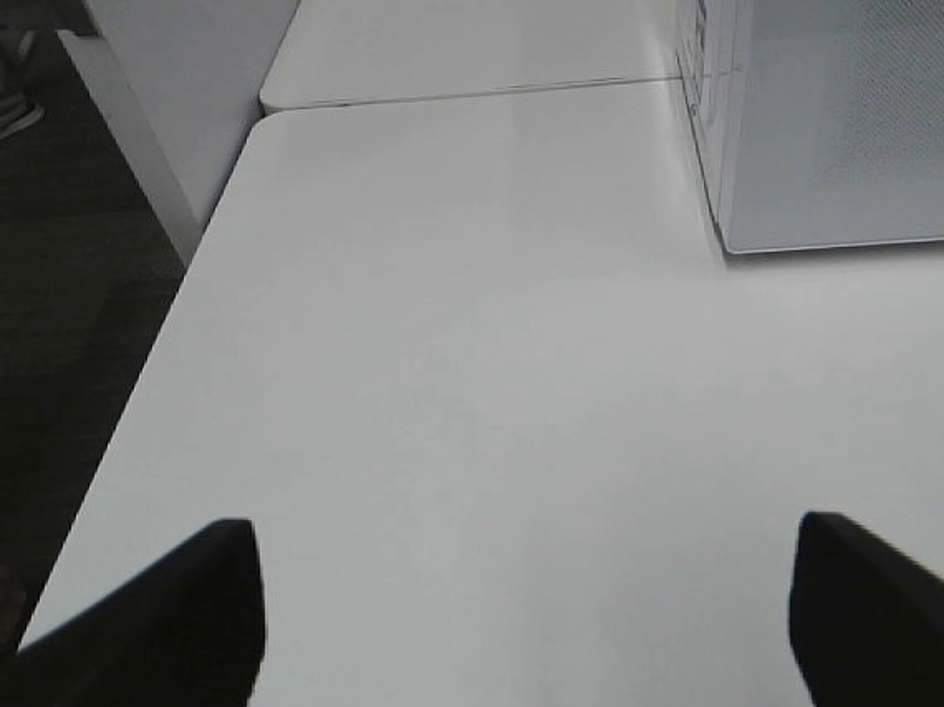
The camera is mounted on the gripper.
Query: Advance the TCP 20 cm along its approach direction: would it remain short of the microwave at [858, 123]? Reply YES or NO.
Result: YES
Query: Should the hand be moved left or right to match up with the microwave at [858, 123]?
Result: right
